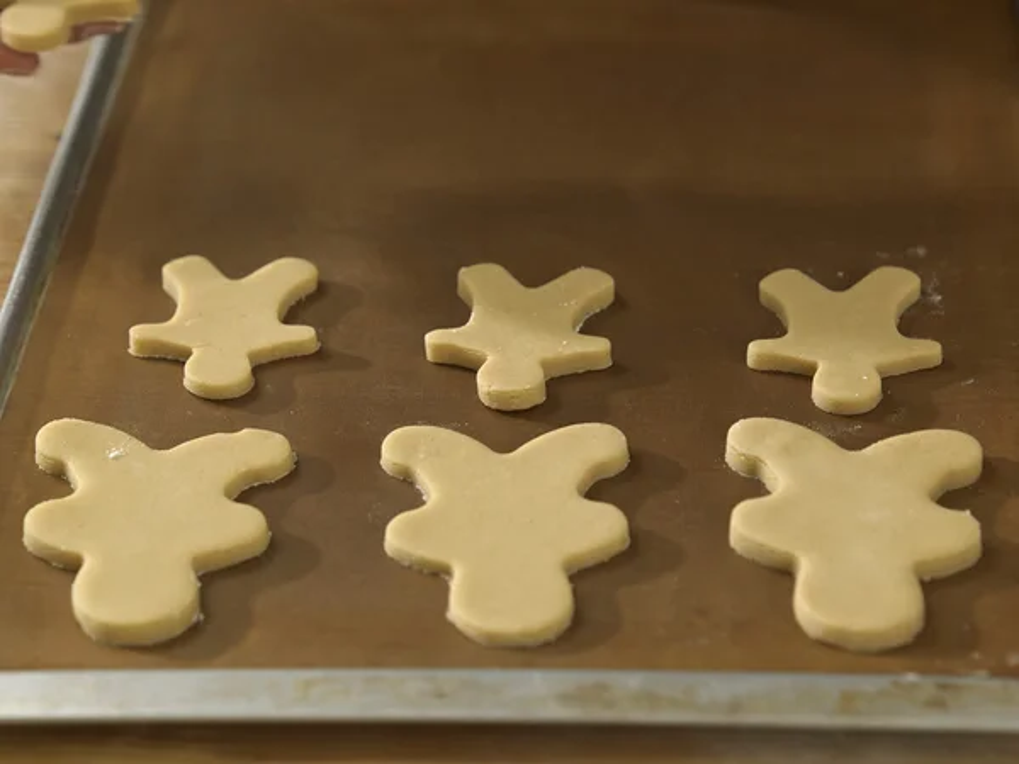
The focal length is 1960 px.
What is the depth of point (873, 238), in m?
0.787
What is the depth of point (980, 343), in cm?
72.9
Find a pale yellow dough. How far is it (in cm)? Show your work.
Pixel: (150, 522)
Edges: (51, 562), (292, 454)
Size in pixels = √((292 − 51)² + (562 − 454)²) = 264 px
Real size ≈ 8.7 cm
Depth = focal length × real size / size in pixels = 1960 × 8.7 / 264 = 64.6 cm
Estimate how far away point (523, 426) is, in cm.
69.5
